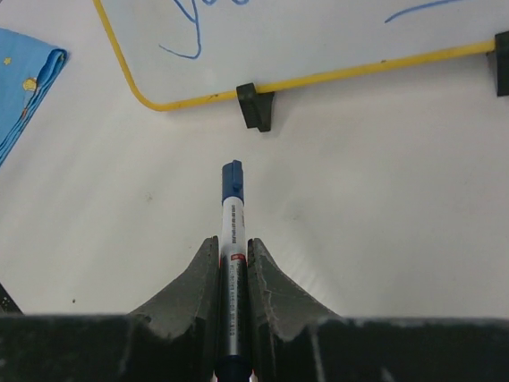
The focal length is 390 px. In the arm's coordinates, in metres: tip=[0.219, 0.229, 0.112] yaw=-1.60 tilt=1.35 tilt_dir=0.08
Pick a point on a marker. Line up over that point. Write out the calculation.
Marker: pixel (233, 354)
Where the gripper would land: (235, 245)
Error right in the image: about 0.015 m
Error up in the image: about -0.042 m
Image right, in the arm's axes = (cos(yaw), sin(yaw)) = (cos(-1.60), sin(-1.60)) = (-0.029, -1.000)
Image up, in the arm's axes = (-sin(yaw), cos(yaw)) = (1.000, -0.029)
Move = error right * image right + error up * image up = 0.015 * (-0.029, -1.000) + (-0.042) * (1.000, -0.029) = (-0.042, -0.014) m
New position = tip + move = (0.219, 0.229) + (-0.042, -0.014) = (0.177, 0.215) m
Length of the move = sqrt((-0.042)^2 + (-0.014)^2) = 0.044 m
Lined up to begin with (within 0.02 m)? 0.044 >= 0.02, so no
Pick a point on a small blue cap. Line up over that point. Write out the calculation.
Small blue cap: pixel (233, 168)
Where the gripper would land: (235, 245)
Error right in the image: about -0.016 m
Error up in the image: about 0.054 m
Image right, in the arm's axes = (cos(yaw), sin(yaw)) = (cos(-1.60), sin(-1.60)) = (-0.029, -1.000)
Image up, in the arm's axes = (-sin(yaw), cos(yaw)) = (1.000, -0.029)
Move = error right * image right + error up * image up = -0.016 * (-0.029, -1.000) + 0.054 * (1.000, -0.029) = (0.054, 0.014) m
New position = tip + move = (0.219, 0.229) + (0.054, 0.014) = (0.273, 0.243) m
Length of the move = sqrt(0.054^2 + 0.014^2) = 0.056 m
Lined up to begin with (within 0.02 m)? 0.056 >= 0.02, so no
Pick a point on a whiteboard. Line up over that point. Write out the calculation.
Whiteboard: pixel (205, 38)
Where the gripper would land: (235, 245)
Error right in the image: about -0.043 m
Error up in the image: about 0.171 m
Image right, in the arm's axes = (cos(yaw), sin(yaw)) = (cos(-1.60), sin(-1.60)) = (-0.029, -1.000)
Image up, in the arm's axes = (-sin(yaw), cos(yaw)) = (1.000, -0.029)
Move = error right * image right + error up * image up = -0.043 * (-0.029, -1.000) + 0.171 * (1.000, -0.029) = (0.172, 0.038) m
New position = tip + move = (0.219, 0.229) + (0.172, 0.038) = (0.391, 0.267) m
Length of the move = sqrt(0.172^2 + 0.038^2) = 0.176 m
Lined up to begin with (within 0.02 m)? 0.176 >= 0.02, so no
